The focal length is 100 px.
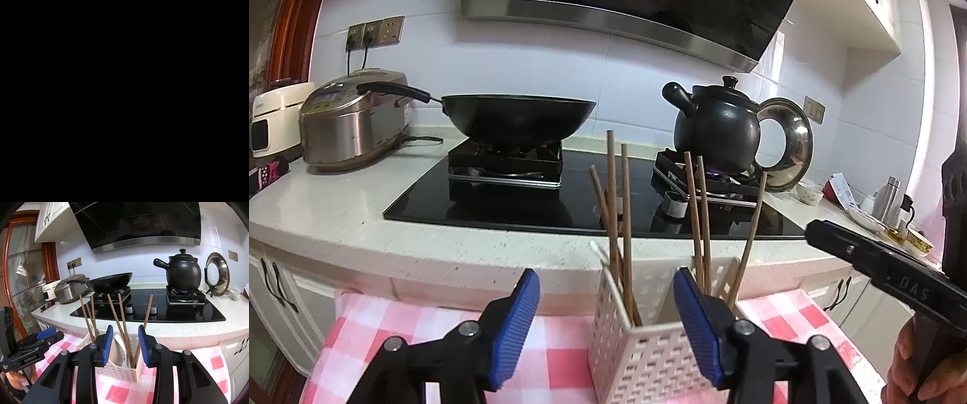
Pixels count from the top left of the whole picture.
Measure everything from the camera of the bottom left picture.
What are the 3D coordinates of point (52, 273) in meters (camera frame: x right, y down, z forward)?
(-1.054, -0.455, 1.046)

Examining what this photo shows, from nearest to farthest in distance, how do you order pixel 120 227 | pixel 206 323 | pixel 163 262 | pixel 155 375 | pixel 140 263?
pixel 155 375 → pixel 206 323 → pixel 163 262 → pixel 120 227 → pixel 140 263

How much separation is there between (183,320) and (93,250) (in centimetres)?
83.9

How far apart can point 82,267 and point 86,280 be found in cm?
23.7

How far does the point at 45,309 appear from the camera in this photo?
684mm

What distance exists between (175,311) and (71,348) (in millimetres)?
516

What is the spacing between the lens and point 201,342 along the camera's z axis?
23.4cm

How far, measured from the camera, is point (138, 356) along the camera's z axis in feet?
0.700

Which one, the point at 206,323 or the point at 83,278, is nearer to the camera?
the point at 206,323

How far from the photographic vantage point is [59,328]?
1.699ft

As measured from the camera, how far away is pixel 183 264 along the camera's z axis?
1.203 feet

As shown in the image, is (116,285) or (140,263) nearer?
(116,285)

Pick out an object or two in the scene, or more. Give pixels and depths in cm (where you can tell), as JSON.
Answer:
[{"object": "black glass hob", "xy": [155, 317]}, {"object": "steel lid", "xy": [218, 273]}, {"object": "white spoon", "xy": [122, 345], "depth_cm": 23.1}, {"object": "black clay pot", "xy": [183, 272], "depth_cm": 37.4}]

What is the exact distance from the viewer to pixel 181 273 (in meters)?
0.383

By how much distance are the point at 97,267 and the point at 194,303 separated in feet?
2.897

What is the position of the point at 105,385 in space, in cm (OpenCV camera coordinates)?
(-6.1, 25.1, 21.6)

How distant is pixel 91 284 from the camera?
50.0 centimetres

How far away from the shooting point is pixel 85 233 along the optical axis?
1.882ft
